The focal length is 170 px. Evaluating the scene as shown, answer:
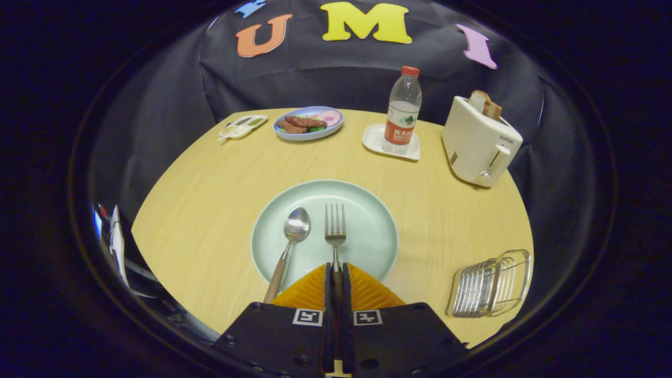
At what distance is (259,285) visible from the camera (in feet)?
0.598

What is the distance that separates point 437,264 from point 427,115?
644 millimetres

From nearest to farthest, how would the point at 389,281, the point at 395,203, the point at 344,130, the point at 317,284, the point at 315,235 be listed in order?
the point at 317,284 < the point at 389,281 < the point at 315,235 < the point at 395,203 < the point at 344,130

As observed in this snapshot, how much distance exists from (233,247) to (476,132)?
1.580 feet

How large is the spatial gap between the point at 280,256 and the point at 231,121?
2.349ft

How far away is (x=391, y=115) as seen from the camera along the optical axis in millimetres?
293

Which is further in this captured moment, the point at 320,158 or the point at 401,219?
the point at 320,158

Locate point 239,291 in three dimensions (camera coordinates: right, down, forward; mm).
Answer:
(-150, 168, 170)

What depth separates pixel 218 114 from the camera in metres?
0.723

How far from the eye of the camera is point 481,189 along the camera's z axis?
0.962 ft

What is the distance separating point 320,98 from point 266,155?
43.5cm

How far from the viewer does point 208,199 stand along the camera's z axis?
28.7 centimetres

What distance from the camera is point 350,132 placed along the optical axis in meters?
0.442

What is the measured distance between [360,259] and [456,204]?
220 millimetres

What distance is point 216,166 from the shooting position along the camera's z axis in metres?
0.365

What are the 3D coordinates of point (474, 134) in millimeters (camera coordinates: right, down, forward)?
(249, -125, 221)

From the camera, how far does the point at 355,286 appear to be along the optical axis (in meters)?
0.097

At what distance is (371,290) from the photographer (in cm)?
9.1

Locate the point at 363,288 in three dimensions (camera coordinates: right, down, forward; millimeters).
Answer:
(15, 73, 94)

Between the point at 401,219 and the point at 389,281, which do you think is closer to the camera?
the point at 389,281

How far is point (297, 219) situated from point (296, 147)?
23.5 cm

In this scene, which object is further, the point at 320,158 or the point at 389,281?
the point at 320,158

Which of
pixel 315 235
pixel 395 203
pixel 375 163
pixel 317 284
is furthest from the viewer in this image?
pixel 375 163
